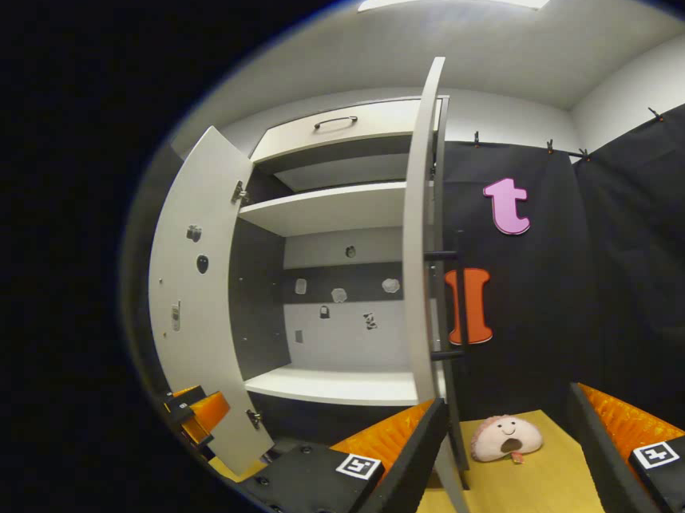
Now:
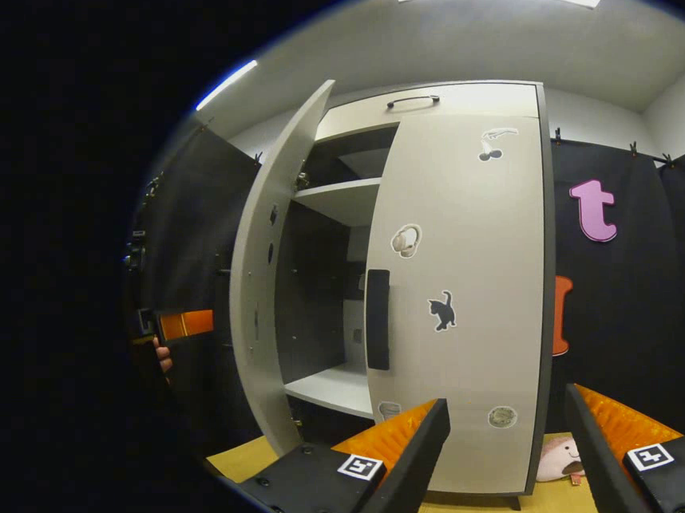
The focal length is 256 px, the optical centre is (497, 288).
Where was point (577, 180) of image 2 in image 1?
[491, 180]
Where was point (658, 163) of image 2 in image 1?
[574, 158]
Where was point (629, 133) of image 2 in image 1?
[553, 131]
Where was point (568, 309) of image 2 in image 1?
[487, 299]
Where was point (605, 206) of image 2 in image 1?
[518, 201]
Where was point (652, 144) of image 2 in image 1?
[576, 140]
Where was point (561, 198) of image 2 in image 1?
[476, 197]
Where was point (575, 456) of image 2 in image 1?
[510, 434]
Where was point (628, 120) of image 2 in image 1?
[555, 118]
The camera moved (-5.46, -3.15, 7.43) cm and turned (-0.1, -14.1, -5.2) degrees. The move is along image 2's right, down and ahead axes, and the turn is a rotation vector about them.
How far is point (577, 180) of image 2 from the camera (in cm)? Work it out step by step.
In image 1: (491, 180)
Lens distortion: too large to triangulate
Depth by eye ≈ 97.7 cm
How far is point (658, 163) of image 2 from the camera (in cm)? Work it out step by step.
In image 1: (574, 158)
Lens distortion: too large to triangulate
Depth by eye ≈ 94.6 cm
